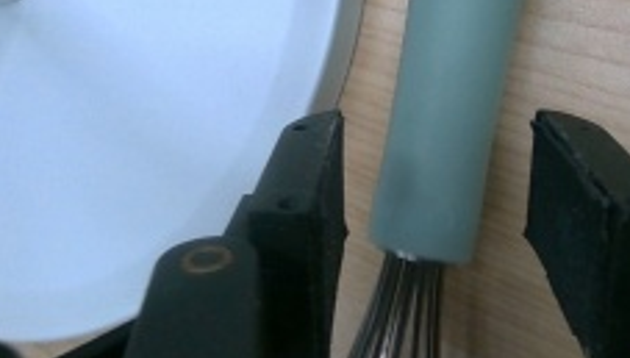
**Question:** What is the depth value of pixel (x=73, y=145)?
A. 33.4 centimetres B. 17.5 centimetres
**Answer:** B

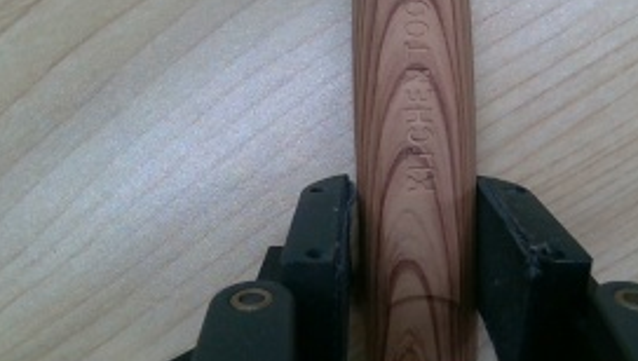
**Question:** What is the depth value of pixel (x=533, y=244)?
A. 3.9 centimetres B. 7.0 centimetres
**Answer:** B

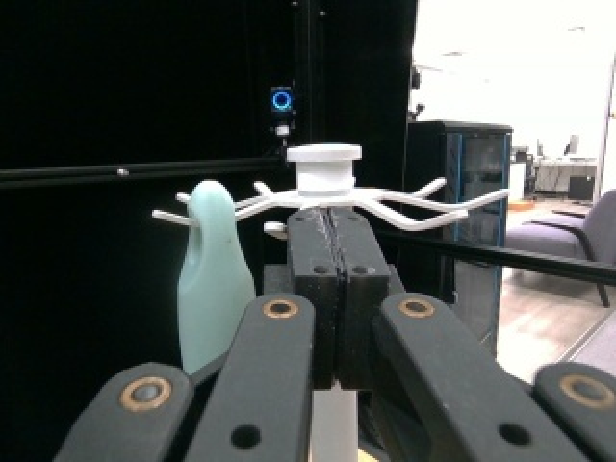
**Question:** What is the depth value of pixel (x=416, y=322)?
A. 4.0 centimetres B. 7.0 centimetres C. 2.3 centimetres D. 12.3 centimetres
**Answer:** B

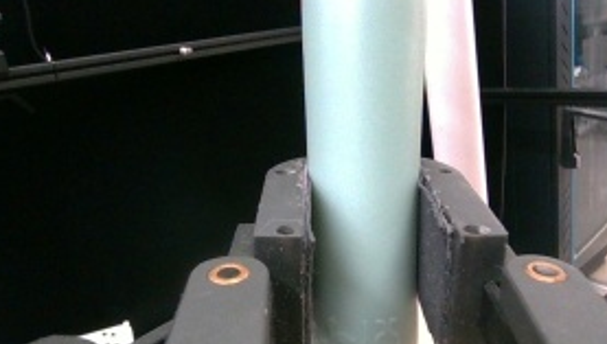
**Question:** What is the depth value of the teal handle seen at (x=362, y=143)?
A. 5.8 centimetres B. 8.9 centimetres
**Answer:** B

